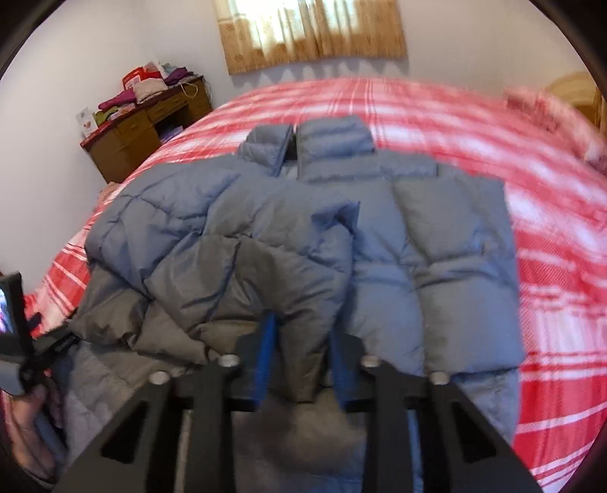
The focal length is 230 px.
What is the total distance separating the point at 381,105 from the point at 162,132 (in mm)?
1935

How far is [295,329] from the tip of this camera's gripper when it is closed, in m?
0.024

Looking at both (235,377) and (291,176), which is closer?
(235,377)

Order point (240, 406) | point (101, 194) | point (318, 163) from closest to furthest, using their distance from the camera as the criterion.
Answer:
point (240, 406), point (318, 163), point (101, 194)

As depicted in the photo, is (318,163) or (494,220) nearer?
(494,220)

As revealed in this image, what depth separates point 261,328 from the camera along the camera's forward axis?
98 millimetres

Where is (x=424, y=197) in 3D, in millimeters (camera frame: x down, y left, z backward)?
(-49, -102, -161)

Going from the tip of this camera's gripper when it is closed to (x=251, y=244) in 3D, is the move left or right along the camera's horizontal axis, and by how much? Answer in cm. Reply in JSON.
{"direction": "left", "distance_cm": 2.6}

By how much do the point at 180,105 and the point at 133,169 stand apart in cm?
76.6

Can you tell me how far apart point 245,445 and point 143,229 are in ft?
0.523

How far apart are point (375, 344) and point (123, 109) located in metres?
1.961

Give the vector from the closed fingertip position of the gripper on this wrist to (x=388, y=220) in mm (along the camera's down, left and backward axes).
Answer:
(-64, -64, -27)

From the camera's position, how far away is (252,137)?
30.3 cm

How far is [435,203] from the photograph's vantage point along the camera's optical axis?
0.153 metres

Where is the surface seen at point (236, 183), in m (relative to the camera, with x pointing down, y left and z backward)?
(-0.056, 0.045, -0.163)

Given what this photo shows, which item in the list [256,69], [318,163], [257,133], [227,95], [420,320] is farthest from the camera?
[227,95]

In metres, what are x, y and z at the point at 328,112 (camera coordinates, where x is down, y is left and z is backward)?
(-0.338, -0.074, -0.455)

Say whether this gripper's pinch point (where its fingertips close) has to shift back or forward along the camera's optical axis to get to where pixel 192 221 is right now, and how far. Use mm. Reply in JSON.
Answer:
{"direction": "forward", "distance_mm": 23}

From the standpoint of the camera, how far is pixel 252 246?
4.85 inches

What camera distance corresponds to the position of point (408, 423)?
0.152 feet

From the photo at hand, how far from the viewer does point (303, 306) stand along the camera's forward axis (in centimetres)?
10.5

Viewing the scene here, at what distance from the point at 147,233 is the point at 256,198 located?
0.089 metres

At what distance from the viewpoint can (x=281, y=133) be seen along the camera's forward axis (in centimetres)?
27.7

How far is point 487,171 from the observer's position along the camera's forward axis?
0.749 feet

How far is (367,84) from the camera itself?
684 millimetres

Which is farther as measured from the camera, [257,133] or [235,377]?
[257,133]

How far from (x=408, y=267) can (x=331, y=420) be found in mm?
99
